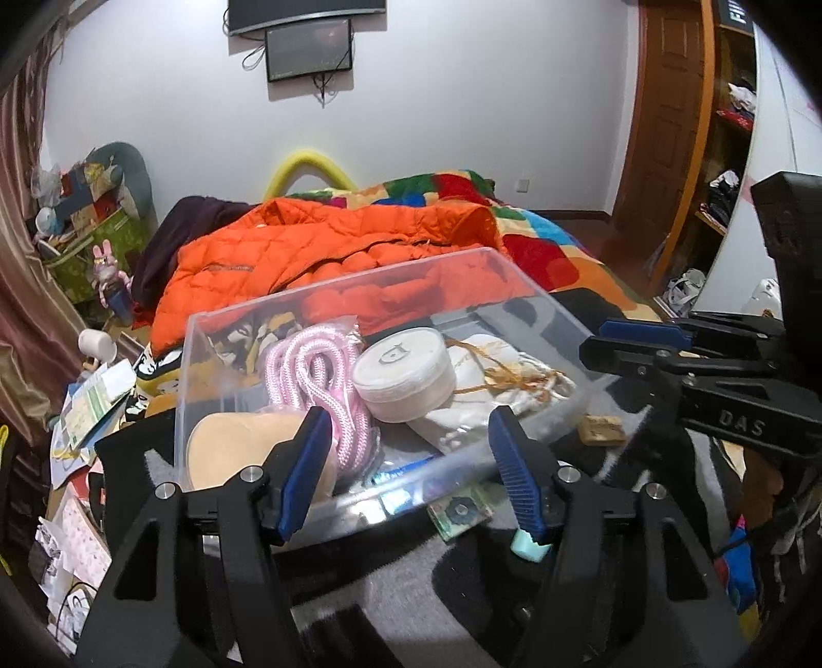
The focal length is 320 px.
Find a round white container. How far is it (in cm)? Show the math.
Pixel: (406, 373)
Opposite edges: (361, 398), (449, 354)
Size in pixels = sqrt((449 - 361)**2 + (398 - 354)**2) = 98 px
Real size ~ 5.9 cm
Depth = focal length * real size / size in pixels = 320 * 5.9 / 98 = 19.3 cm
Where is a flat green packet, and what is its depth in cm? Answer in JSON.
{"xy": [460, 512], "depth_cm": 16.1}
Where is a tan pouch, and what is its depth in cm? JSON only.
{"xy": [242, 447], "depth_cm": 11.4}
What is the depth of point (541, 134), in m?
1.56
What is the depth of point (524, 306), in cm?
23.9
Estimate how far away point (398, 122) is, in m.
1.36
